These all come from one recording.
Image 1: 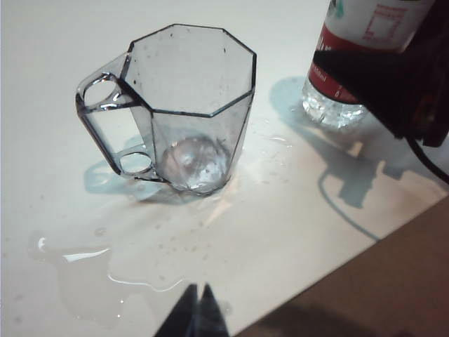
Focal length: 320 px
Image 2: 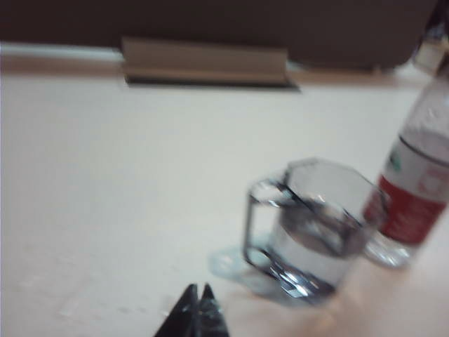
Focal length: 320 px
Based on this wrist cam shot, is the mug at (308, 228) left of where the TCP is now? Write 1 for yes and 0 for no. 0
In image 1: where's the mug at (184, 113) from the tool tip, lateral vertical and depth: Left by 0.016 meters, then up by 0.024 meters, then forward by 0.096 meters.
